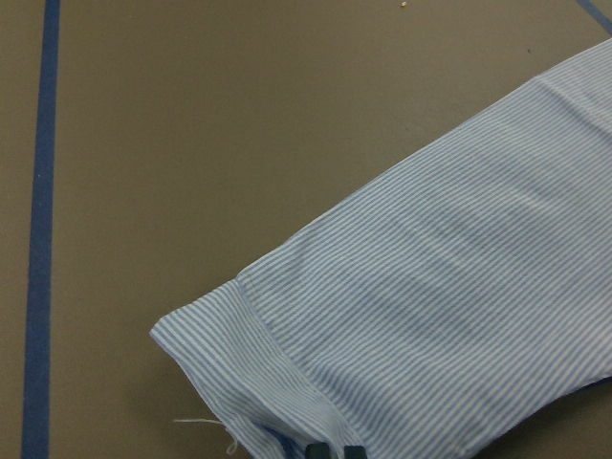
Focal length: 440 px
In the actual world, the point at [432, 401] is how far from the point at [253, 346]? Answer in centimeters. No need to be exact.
Around 8 centimeters
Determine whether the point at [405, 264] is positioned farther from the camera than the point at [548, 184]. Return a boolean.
False
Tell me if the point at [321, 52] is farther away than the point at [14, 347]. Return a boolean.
True
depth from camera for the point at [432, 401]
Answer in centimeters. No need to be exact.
Around 18 centimeters
